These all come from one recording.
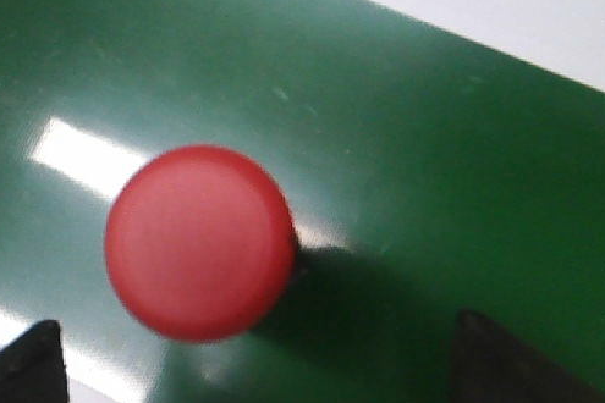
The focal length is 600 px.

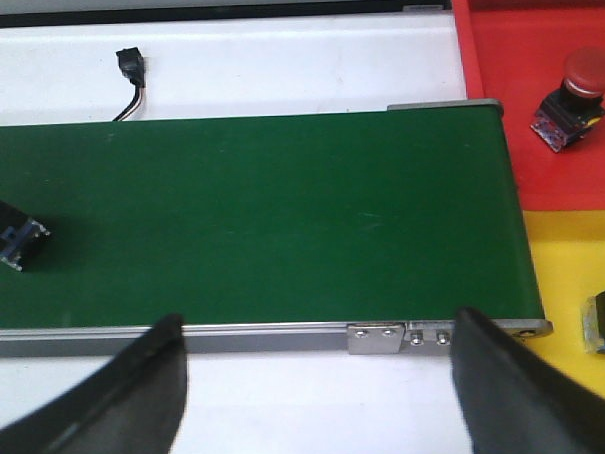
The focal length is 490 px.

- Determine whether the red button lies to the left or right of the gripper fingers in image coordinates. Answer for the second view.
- Right
